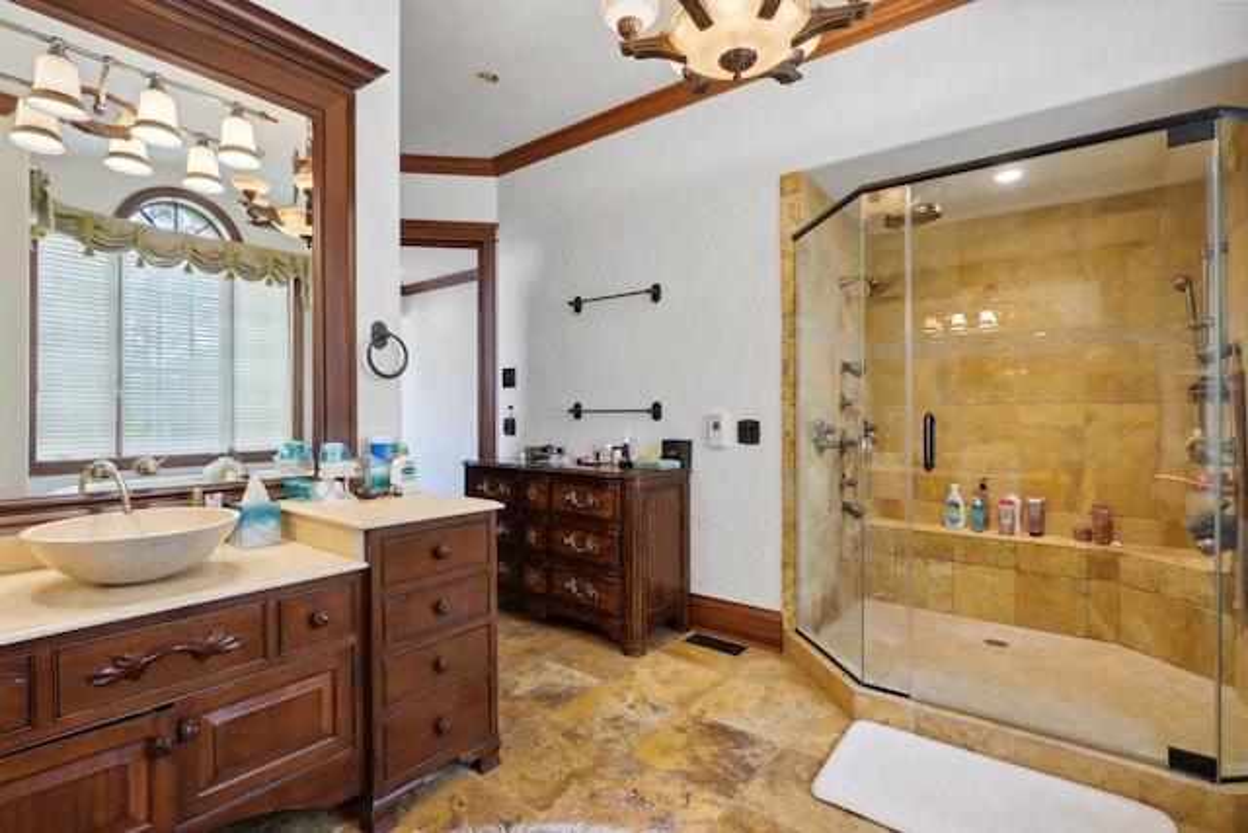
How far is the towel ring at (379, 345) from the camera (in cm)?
220.1
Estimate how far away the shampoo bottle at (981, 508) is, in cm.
325.8
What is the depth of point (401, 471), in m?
2.107
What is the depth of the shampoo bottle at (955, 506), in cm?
330.3
